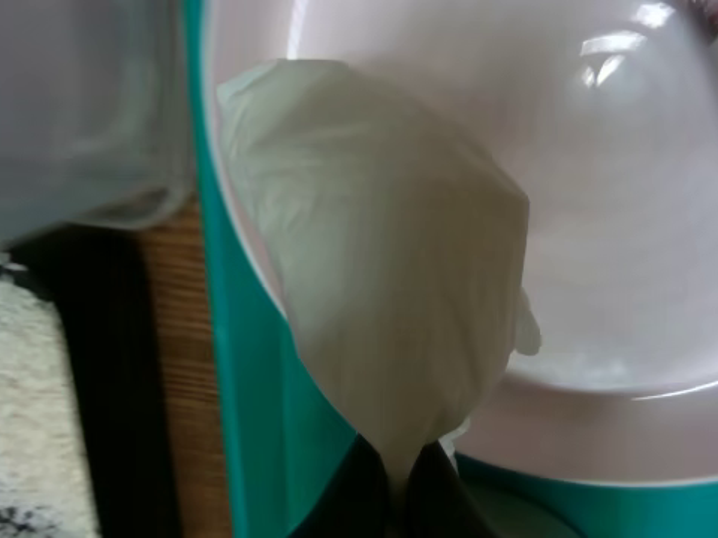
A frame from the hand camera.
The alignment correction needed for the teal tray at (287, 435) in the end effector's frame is 4 centimeters to the left and 6 centimeters down.
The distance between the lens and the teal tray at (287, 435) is 17 centimeters.
